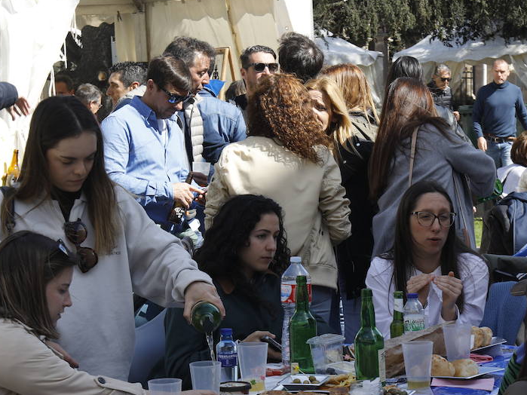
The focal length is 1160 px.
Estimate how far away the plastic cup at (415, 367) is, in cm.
373.8
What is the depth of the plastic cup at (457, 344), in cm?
400.0
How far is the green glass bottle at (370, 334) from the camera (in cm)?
386.7
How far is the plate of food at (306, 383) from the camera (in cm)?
383.4
